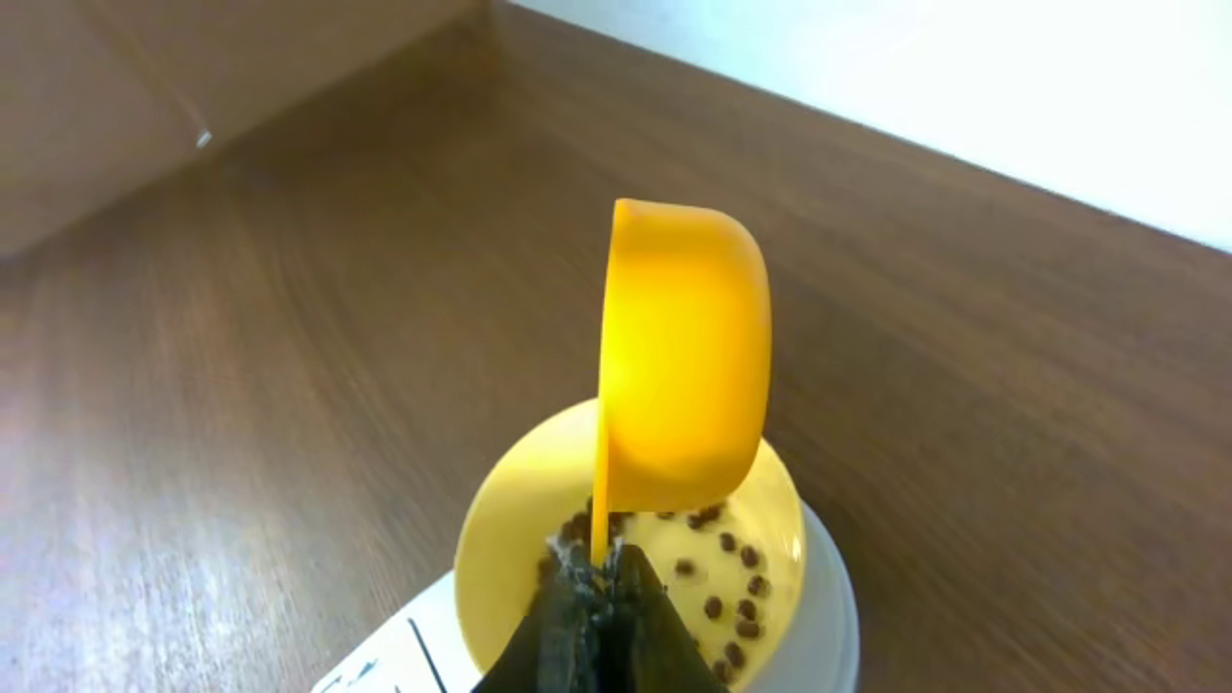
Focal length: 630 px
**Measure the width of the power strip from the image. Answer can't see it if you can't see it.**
can't see it

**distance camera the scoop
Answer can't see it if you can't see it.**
98 millimetres

